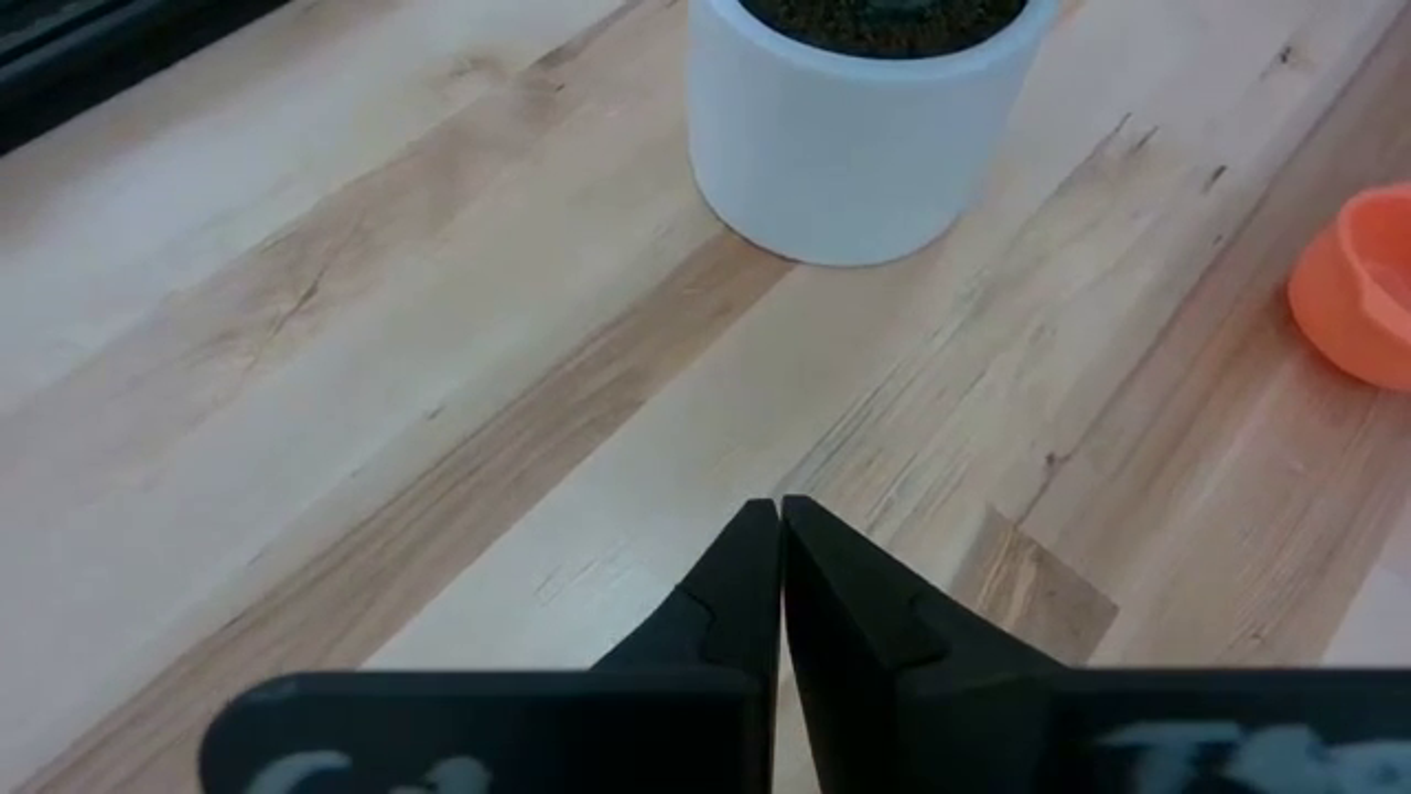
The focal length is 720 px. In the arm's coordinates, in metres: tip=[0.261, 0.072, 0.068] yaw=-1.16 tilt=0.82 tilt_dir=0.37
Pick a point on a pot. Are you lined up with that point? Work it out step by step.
Pot: pixel (849, 111)
Spot straight below the gripper: (739, 623)
Error right in the image ~ 0.024 m
Error up in the image ~ 0.111 m
Image right, in the arm's axes = (cos(yaw), sin(yaw)) = (cos(-1.16), sin(-1.16)) = (0.399, -0.917)
Image up, in the arm's axes = (-sin(yaw), cos(yaw)) = (0.917, 0.399)
Move = error right * image right + error up * image up = 0.024 * (0.399, -0.917) + 0.111 * (0.917, 0.399) = (0.111, 0.022) m
Target = tip + move = (0.261, 0.072) + (0.111, 0.022) = (0.372, 0.094) m
Length of the move = sqrt(0.111**2 + 0.022**2) = 0.113 m
Lined up (within 0.02 m)? 0.113 >= 0.02, so no
